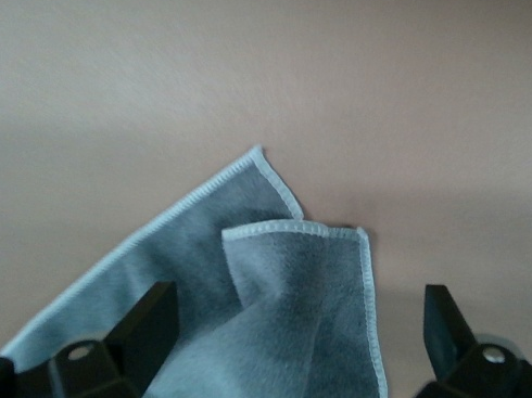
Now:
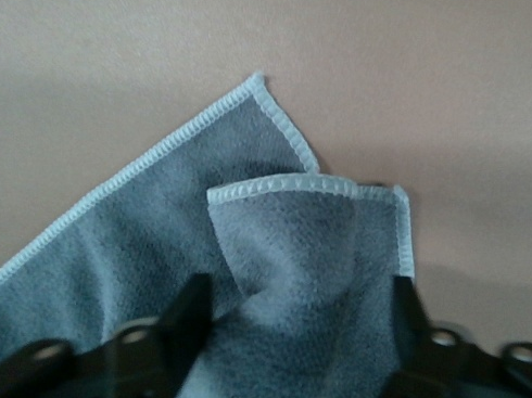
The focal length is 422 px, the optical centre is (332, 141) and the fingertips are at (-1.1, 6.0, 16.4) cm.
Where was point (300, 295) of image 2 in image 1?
[286, 303]
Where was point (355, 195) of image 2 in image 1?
[326, 235]
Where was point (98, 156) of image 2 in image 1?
[139, 208]
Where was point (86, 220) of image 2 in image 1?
[128, 256]
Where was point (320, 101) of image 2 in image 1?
[303, 165]
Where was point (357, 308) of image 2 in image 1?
[332, 321]
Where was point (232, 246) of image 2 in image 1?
[239, 271]
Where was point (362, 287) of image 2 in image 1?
[336, 305]
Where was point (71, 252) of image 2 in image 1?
[116, 280]
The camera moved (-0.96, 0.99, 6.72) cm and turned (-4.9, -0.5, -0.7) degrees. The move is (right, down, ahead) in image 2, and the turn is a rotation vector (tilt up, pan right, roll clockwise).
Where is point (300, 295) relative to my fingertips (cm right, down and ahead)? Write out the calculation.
In image 1: (286, 303)
Lens distortion: small
Without the rotation = (286, 303) rotated by (4.9, 0.5, 0.7) degrees = (289, 262)
Parallax in y = 262 − 295 = -33 px
Pixels from centre = 262 − 141 = 121 px
Depth = (focal length × move down − pixels from centre × move ahead) / parallax = (422 × 0.99 − 121 × 6.72) / (-33) = (417.78 − 813.12) / (-33) = -395.34 / (-33) = 12.0 cm
Right of the camera = (x − centre x) × depth / focal length = (300 − 332) × 12.0 / 422 = -0.9 cm
Down from the camera = (y − centre y) × depth / focal length = (295 − 141) × 12.0 / 422 = 4.4 cm
From the fingertips = (right, down, depth) − fingertips = (-0.9, 4.4, 12.0) − (-1.1, 6.0, 16.4) = (0.2, -1.6, -4.4) cm
Between the fingers? no
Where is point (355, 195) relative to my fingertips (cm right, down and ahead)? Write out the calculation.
In image 1: (326, 235)
Lens distortion: small
Without the rotation = (326, 235) rotated by (4.9, 0.5, 0.7) degrees = (329, 198)
Parallax in x = 329 − 355 = -26 px
Pixels from centre = 329 − 332 = -3 px
Depth = (focal length × move right − pixels from centre × move ahead) / parallax = (422 × (-0.96) − (-3) × 6.72) / (-26) = (-405.12 − (-20.16)) / (-26) = -384.96 / (-26) = 14.8 cm
Right of the camera = (x − centre x) × depth / focal length = (355 − 332) × 14.8 / 422 = 0.8 cm
Down from the camera = (y − centre y) × depth / focal length = (195 − 141) × 14.8 / 422 = 1.9 cm
From the fingertips = (right, down, depth) − fingertips = (0.8, 1.9, 14.8) − (-1.1, 6.0, 16.4) = (1.9, -4.1, -1.6) cm
Between the fingers? no
